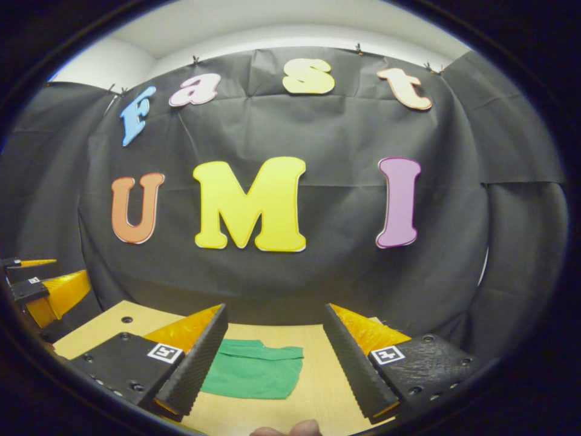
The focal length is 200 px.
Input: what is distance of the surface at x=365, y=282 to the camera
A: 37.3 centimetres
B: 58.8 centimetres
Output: B
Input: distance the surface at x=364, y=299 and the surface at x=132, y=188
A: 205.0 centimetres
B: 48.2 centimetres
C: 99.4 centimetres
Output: C
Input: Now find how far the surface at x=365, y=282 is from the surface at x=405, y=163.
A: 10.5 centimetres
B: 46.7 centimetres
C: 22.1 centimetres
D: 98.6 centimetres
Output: B
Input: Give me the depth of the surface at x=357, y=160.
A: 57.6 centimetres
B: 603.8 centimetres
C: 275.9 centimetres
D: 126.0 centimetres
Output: A
